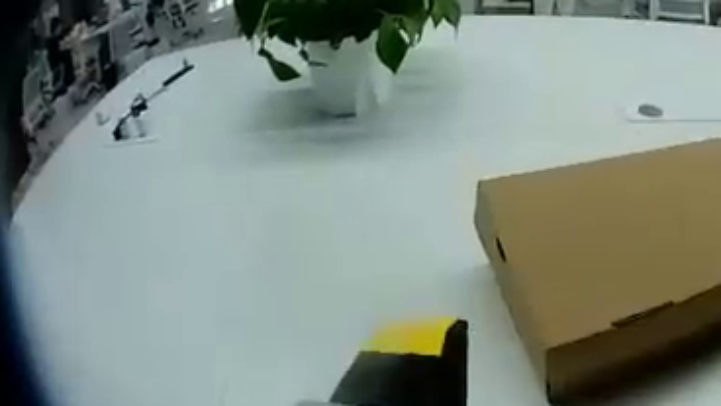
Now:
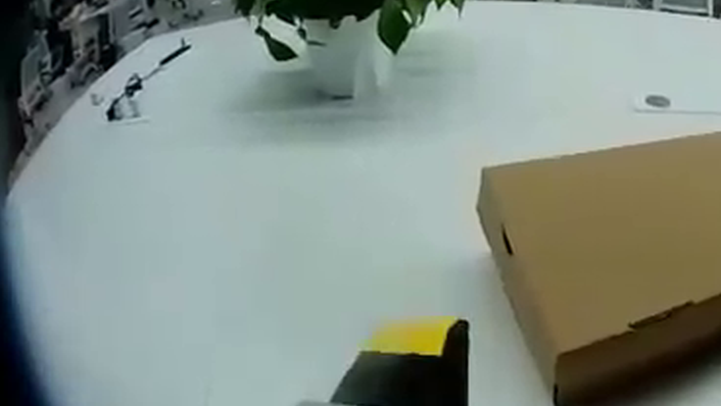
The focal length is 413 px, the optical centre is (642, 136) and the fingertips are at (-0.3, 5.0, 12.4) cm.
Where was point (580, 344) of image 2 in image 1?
[566, 340]
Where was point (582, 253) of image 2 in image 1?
[570, 258]
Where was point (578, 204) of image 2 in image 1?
[567, 213]
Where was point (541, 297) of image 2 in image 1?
[530, 297]
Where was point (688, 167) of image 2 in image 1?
[673, 175]
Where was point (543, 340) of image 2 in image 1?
[534, 338]
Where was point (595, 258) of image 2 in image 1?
[582, 261]
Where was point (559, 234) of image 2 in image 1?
[551, 242]
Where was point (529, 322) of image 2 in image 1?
[523, 323]
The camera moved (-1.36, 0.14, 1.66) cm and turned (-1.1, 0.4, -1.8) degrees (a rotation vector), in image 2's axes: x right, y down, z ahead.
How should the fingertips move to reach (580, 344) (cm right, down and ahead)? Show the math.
Same point in image 1: (566, 340)
Lens distortion: too large to triangulate
Estimated depth ≈ 18.2 cm
Right of the camera ≈ -3.0 cm
Down from the camera ≈ 10.1 cm
From the fingertips = (right, down, depth) - fingertips = (-3.0, 10.1, 18.2) - (-0.3, 5.0, 12.4) = (-2.7, 5.1, 5.8) cm
Is that point where the fingertips would close? no
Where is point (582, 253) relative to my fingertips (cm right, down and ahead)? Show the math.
Same point in image 1: (570, 258)
Lens distortion: too large to triangulate
Estimated depth ≈ 23.5 cm
Right of the camera ≈ -3.5 cm
Down from the camera ≈ 6.9 cm
From the fingertips = (right, down, depth) - fingertips = (-3.5, 6.9, 23.5) - (-0.3, 5.0, 12.4) = (-3.2, 1.9, 11.1) cm
Is that point where the fingertips would close? no
